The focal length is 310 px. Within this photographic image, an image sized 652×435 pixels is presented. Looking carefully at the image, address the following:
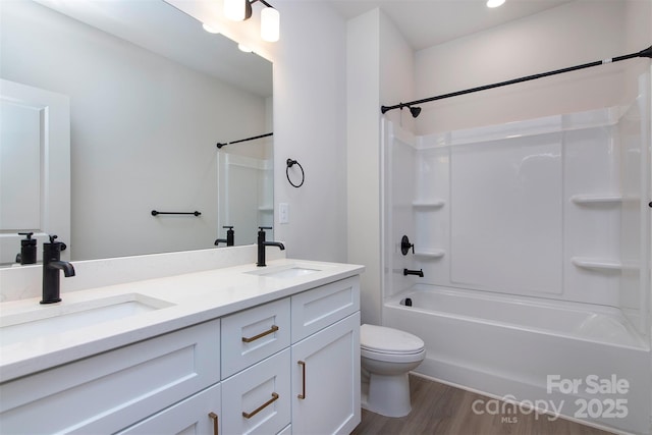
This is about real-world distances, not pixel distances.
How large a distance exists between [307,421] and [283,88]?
1.76 meters

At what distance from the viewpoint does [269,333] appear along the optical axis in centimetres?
103

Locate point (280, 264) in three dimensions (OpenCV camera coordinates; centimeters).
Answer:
(-25, 26, 171)

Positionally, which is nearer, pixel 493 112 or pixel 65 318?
pixel 65 318

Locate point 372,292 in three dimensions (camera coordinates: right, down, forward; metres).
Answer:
(0.36, 0.58, 2.36)

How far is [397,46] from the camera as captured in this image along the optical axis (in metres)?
2.63

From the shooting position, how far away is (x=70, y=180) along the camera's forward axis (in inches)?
42.6

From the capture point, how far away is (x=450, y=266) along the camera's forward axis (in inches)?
108

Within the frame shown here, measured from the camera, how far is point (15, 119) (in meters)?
0.97

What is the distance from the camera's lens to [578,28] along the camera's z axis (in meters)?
2.34

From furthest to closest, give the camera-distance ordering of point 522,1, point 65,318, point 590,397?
point 522,1 → point 590,397 → point 65,318

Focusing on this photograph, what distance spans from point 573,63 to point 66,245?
3.37m

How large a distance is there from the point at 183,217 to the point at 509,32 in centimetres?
294

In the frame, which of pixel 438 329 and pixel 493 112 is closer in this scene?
pixel 438 329

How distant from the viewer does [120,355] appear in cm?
67

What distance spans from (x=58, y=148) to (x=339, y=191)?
169cm

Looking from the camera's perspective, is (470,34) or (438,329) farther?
(470,34)

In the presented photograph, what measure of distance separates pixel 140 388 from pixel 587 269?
278 centimetres

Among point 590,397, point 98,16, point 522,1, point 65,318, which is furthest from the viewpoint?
point 522,1

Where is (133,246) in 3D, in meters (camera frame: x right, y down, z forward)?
(-0.77, 0.12, 1.24)

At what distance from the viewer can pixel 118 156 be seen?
120 centimetres

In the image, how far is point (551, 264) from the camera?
92.7 inches

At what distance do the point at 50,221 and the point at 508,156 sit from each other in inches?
114
